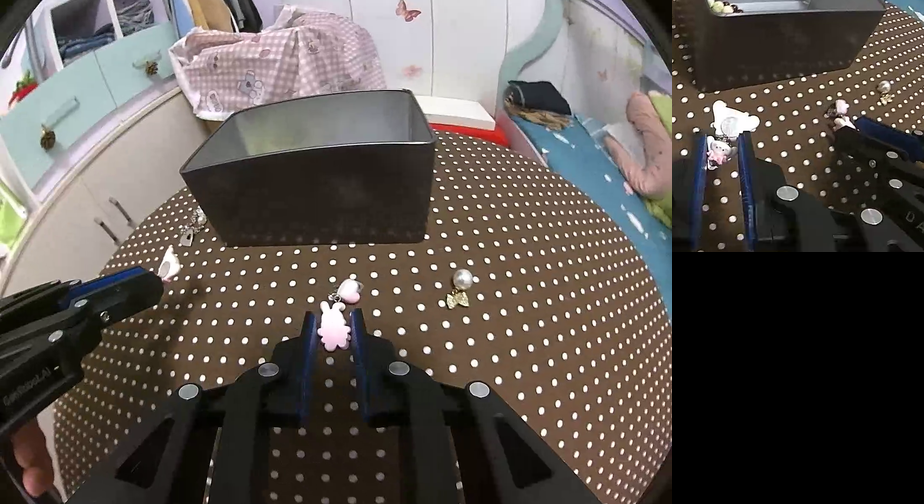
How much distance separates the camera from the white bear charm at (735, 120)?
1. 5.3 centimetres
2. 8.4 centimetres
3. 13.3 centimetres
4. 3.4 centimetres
3

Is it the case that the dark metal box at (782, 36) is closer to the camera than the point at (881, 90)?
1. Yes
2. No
1

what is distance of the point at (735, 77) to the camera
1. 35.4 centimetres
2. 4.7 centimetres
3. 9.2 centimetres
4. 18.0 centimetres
4

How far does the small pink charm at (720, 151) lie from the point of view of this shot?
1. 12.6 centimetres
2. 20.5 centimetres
1

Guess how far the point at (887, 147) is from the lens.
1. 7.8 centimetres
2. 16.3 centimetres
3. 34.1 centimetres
2

